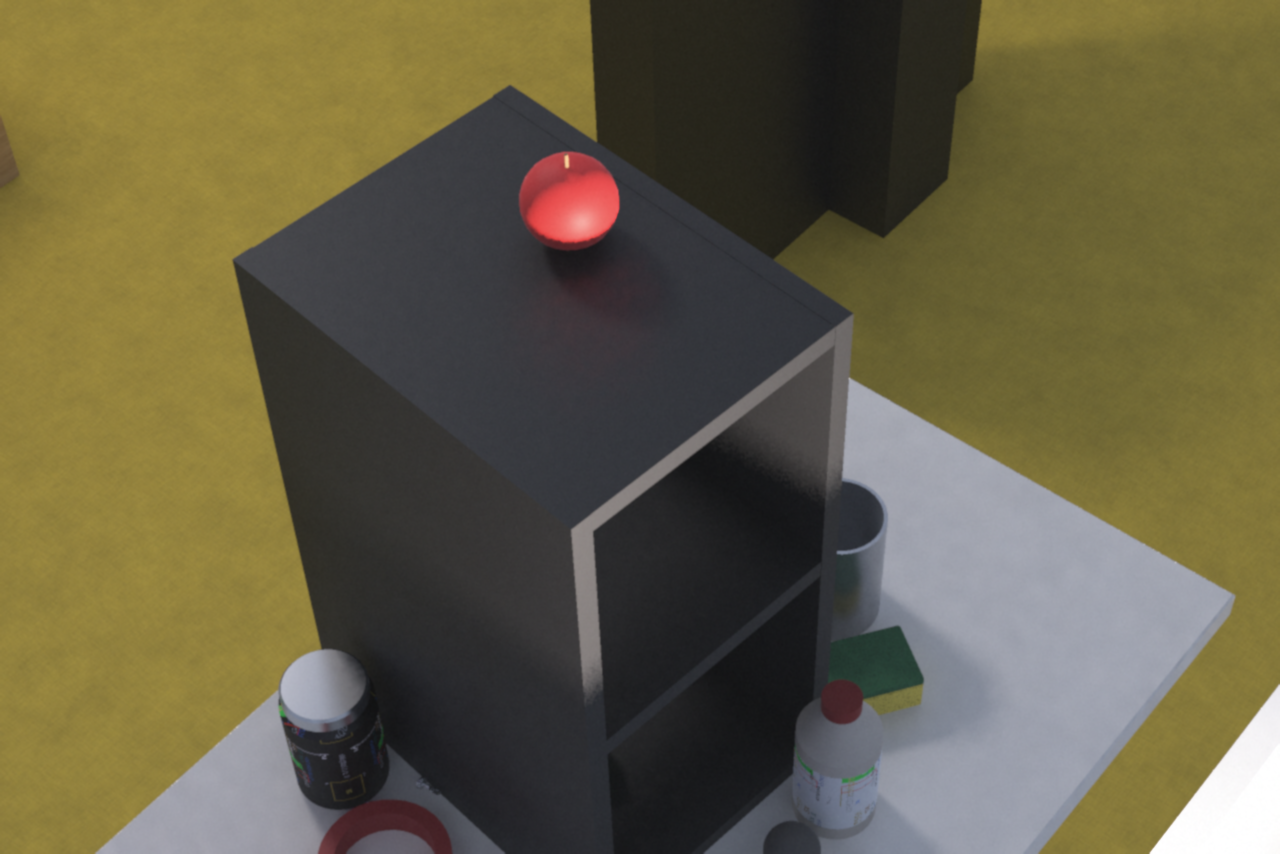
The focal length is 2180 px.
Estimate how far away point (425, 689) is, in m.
1.572
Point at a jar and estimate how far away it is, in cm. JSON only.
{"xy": [333, 729], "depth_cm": 159.3}
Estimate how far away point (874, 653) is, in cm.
171.6
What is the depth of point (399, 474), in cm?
137.8
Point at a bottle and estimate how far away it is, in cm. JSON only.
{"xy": [837, 762], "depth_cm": 157.2}
